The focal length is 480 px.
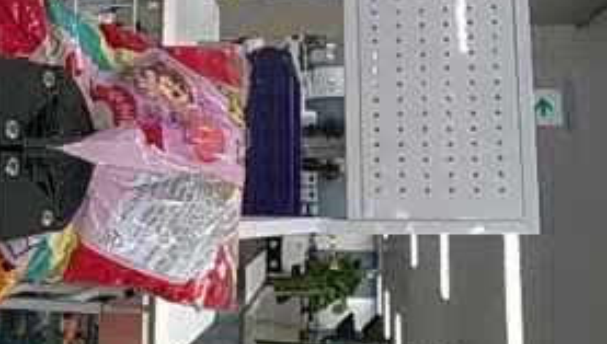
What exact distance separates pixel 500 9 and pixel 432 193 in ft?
0.69

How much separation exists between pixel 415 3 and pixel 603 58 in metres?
2.65

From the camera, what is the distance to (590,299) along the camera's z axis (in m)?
2.88

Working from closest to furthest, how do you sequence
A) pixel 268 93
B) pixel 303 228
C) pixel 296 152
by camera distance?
pixel 303 228
pixel 268 93
pixel 296 152

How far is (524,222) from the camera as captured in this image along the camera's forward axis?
0.52 metres

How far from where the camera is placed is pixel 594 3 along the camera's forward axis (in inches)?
101.76

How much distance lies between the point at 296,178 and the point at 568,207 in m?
2.32

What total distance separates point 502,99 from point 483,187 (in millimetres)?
95

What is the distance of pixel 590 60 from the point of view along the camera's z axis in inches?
110.78

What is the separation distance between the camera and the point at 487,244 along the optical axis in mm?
4593

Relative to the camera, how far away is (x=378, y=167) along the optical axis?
52.3cm

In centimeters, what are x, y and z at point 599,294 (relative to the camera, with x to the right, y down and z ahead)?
(159.9, 66.3, 279.6)

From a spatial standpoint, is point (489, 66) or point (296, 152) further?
point (296, 152)

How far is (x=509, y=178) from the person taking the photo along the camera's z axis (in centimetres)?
51.8

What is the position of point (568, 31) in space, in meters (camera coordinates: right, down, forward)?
(1.597, -0.856, 2.999)

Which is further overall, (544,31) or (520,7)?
(544,31)

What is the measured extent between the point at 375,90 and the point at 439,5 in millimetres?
116

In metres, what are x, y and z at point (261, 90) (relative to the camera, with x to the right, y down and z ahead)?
(-0.126, -0.241, 1.396)

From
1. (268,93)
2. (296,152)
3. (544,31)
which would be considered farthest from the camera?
(544,31)

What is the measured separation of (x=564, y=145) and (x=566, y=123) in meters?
0.14

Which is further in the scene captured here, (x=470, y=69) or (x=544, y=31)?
(x=544, y=31)

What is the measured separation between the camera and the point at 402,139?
523 millimetres

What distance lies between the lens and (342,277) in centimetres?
936.0
